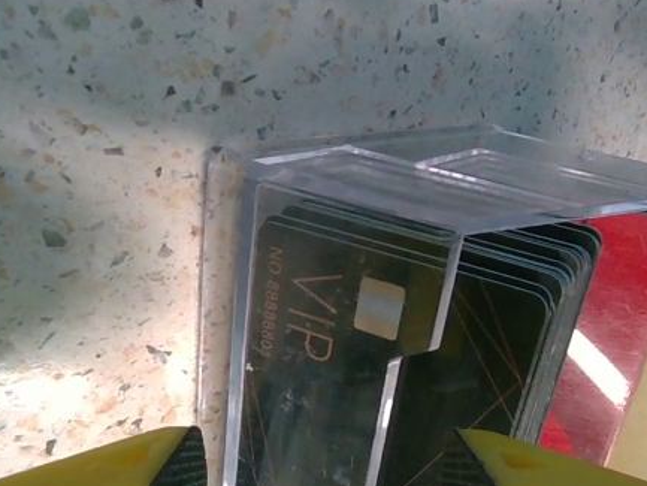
camera range to the point at [183, 352] (centimeters) = 12.3
the point at [38, 223] distance to camera (centimeters) = 9.3
the tray at [465, 184] camera distance (centimeters) = 11.8
estimated depth of the point at [124, 160] (centimeters) = 9.9
range to the point at [363, 358] (centimeters) = 10.6
front-most of the point at [401, 263], the point at [628, 259] = point at [401, 263]
camera depth of the point at [401, 429] (centimeters) = 11.0
